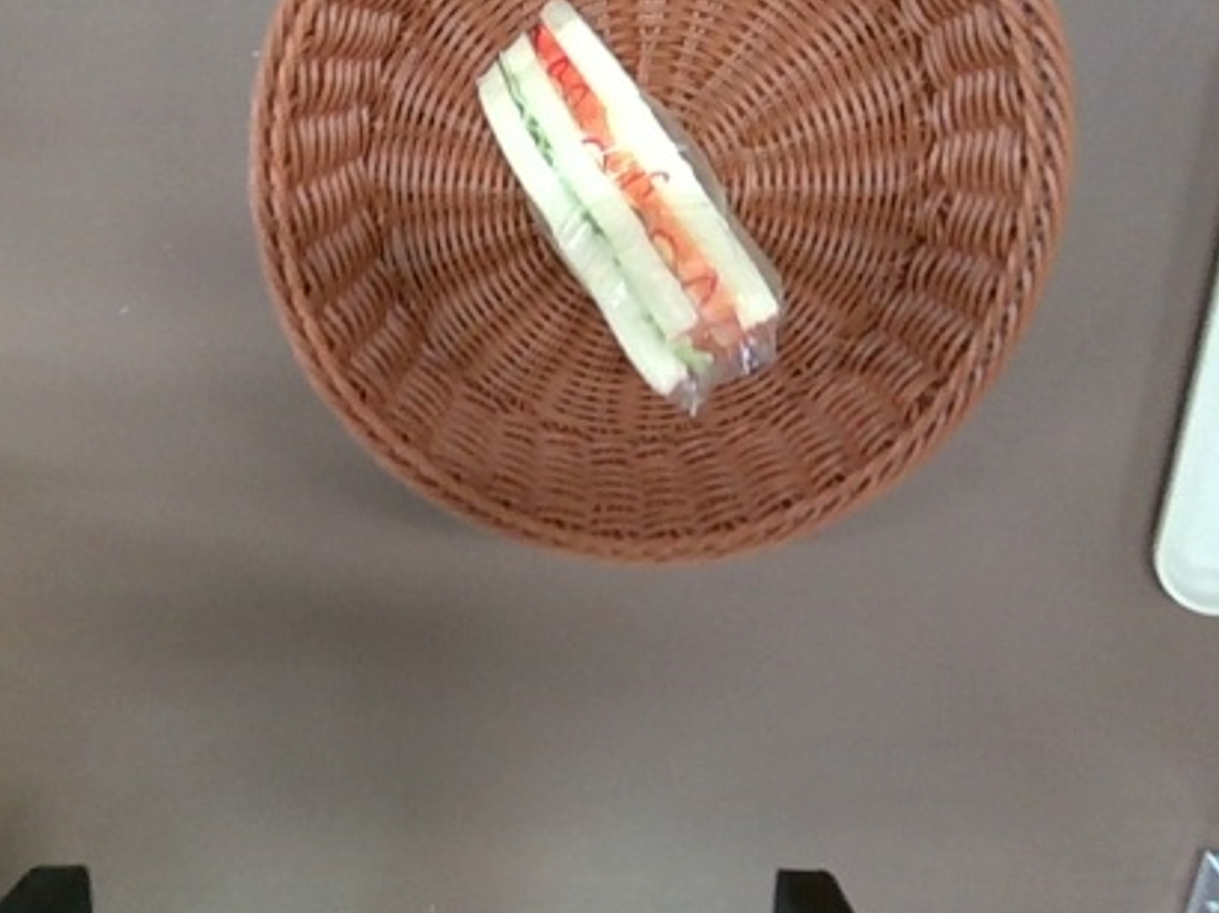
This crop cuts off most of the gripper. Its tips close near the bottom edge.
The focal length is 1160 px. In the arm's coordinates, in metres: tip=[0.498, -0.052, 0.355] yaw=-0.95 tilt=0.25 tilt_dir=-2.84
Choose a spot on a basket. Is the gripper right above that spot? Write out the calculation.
Basket: pixel (405, 355)
Going straight down, the gripper lands at: (558, 315)
Gap right in the picture ≈ -0.063 m
Gap up in the picture ≈ -0.014 m
Picture right, in the arm's axes = (cos(yaw), sin(yaw)) = (cos(-0.95), sin(-0.95)) = (0.582, -0.813)
Picture up, in the arm's axes = (-sin(yaw), cos(yaw)) = (0.813, 0.582)
Move = gap right * picture right + gap up * picture up = -0.063 * (0.582, -0.813) + (-0.014) * (0.813, 0.582) = (-0.048, 0.043) m
New position = tip + move = (0.498, -0.052) + (-0.048, 0.043) = (0.450, -0.009) m
Distance to move = sqrt((-0.048)^2 + 0.043^2) = 0.064 m
Lined up (within 0.02 m)? 0.064 >= 0.02, so no
